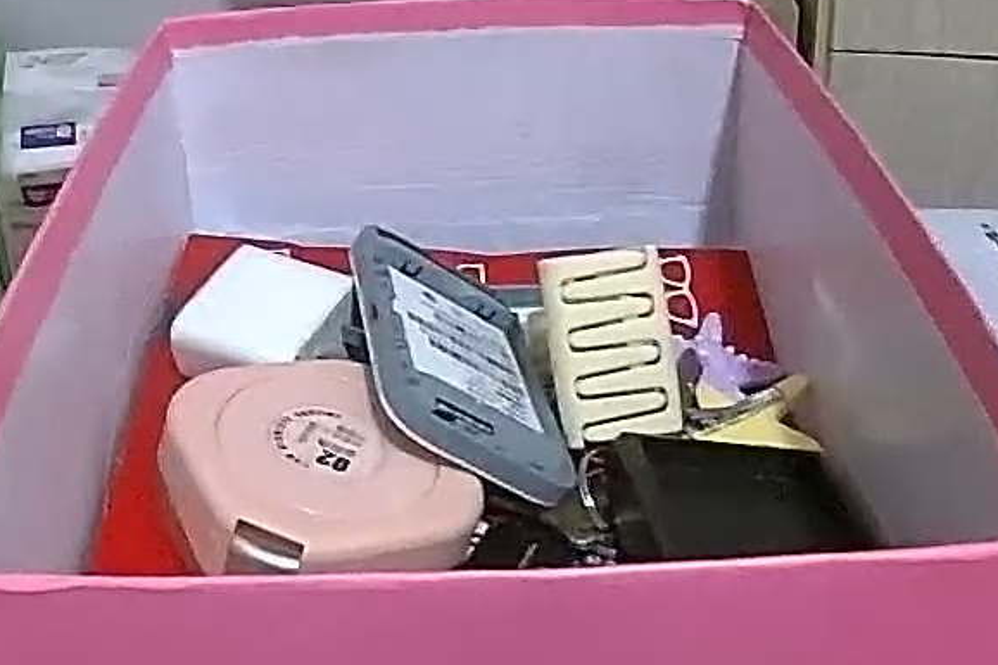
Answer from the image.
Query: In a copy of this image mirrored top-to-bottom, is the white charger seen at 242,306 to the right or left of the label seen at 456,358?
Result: left
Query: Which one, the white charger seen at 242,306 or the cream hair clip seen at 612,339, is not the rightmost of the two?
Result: the white charger
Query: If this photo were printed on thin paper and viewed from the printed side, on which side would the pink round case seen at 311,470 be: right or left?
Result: left
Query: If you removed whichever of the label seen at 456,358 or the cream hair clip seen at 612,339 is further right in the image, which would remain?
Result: the label
